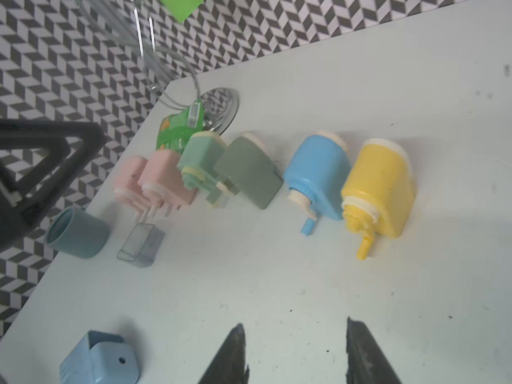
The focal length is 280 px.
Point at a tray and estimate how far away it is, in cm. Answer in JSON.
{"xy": [141, 244], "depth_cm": 44.6}
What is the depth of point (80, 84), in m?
0.721
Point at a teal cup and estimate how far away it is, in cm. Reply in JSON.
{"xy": [78, 232], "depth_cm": 49.0}
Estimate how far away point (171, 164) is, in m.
0.464
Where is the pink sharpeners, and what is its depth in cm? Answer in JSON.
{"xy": [161, 177], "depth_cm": 45.7}
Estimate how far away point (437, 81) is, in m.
0.370
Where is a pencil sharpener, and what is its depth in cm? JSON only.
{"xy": [99, 372], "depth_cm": 30.3}
